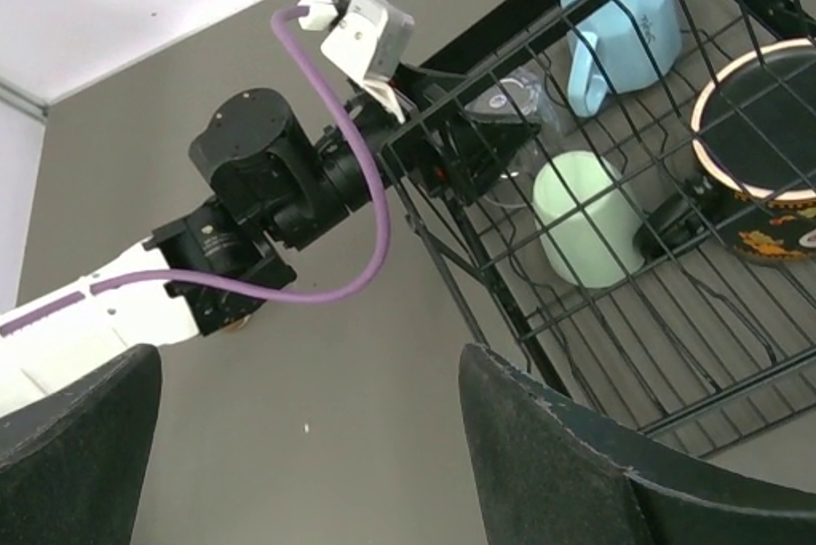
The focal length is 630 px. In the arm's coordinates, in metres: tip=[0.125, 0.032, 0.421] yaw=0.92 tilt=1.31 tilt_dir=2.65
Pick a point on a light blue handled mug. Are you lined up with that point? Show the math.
Light blue handled mug: at (609, 32)
Going straight down, the gripper lands at: (597, 473)
Gap right in the image ~ 0.075 m
Gap up in the image ~ 0.305 m
Image right, in the arm's axes = (cos(yaw), sin(yaw)) = (cos(0.92), sin(0.92)) = (0.606, 0.796)
Image up, in the arm's axes = (-sin(yaw), cos(yaw)) = (-0.796, 0.606)
Move = gap right * image right + gap up * image up = 0.075 * (0.606, 0.796) + 0.305 * (-0.796, 0.606) = (-0.197, 0.245) m
Goal = tip + move = (0.125, 0.032) + (-0.197, 0.245) = (-0.072, 0.277) m
Distance to move = sqrt((-0.197)**2 + 0.245**2) = 0.314 m
Lined up (within 0.02 m)? 0.314 >= 0.02, so no
